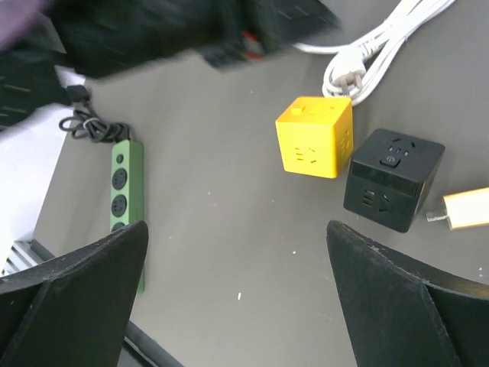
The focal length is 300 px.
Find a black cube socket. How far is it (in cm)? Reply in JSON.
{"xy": [394, 166], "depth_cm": 23.2}
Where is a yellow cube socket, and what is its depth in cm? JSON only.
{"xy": [315, 129], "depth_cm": 27.6}
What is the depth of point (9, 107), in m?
0.185
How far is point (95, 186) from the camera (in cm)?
57.5
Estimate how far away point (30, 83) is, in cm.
18.2
